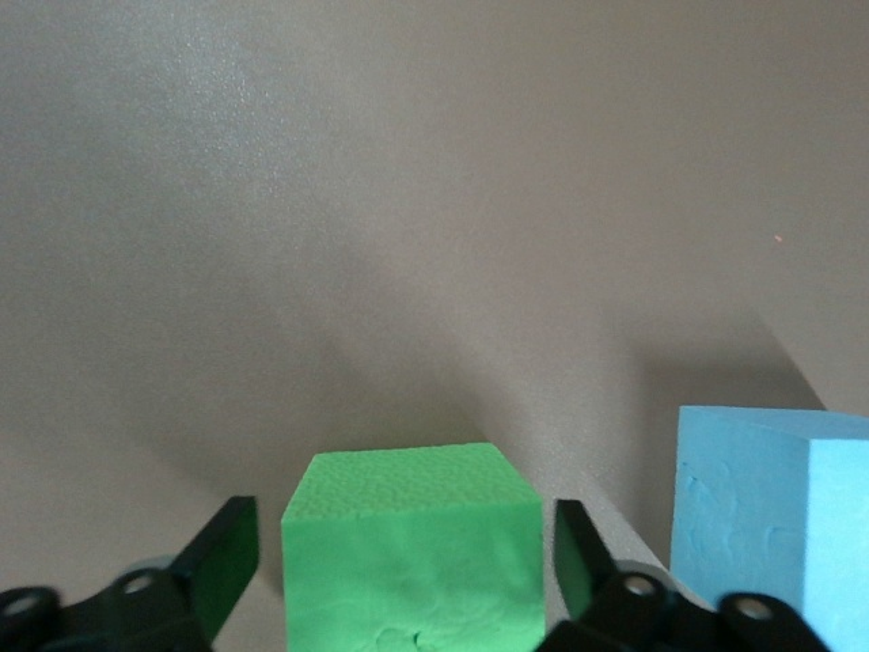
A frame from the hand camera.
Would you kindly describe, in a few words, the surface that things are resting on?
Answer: A plain, smooth greyish-beige surface.
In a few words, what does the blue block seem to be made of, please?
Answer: Foam, by the look of it.
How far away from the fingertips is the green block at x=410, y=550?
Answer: 51 millimeters.
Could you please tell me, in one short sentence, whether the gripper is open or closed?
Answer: The gripper is open, with its two fingers spread apart.
